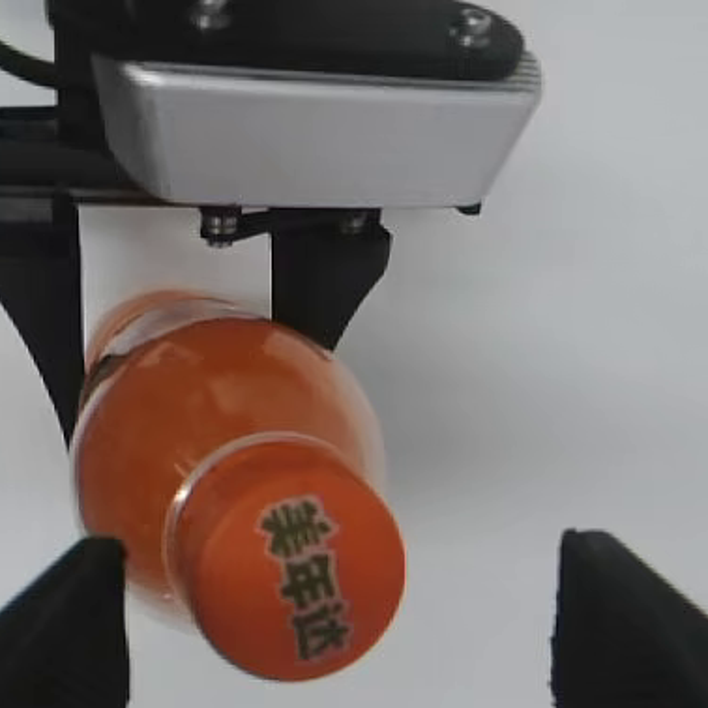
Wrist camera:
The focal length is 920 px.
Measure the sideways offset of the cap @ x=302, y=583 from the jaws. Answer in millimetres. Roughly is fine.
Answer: left by 6 mm
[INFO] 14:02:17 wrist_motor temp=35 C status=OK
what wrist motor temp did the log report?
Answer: 35 C
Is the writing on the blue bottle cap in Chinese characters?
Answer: The writing is in Chinese characters, but the cap is orange, not blue.
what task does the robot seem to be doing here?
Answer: Probably picking up or placing a bottle
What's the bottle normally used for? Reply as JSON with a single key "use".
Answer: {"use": "holding a drink"}
